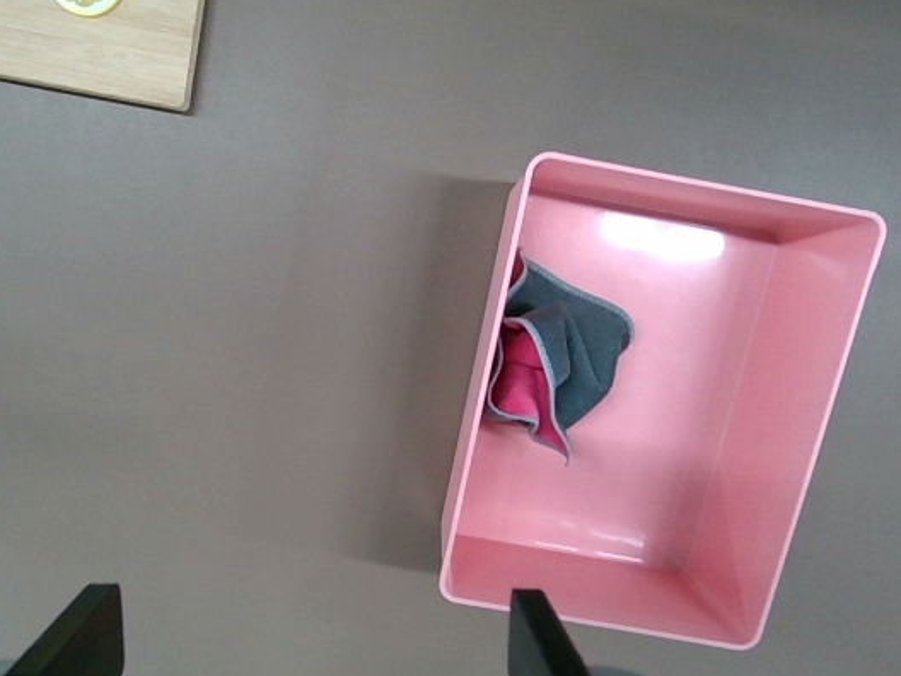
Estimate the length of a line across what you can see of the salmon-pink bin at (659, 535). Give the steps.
Actual size: about 31.9 cm
Edges: (612, 626), (703, 181)
Size in pixels = sqrt((703 - 612)^2 + (626 - 181)^2) = 454 px
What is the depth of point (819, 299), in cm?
47.0
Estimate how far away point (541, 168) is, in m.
0.45
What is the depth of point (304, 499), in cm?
57.4
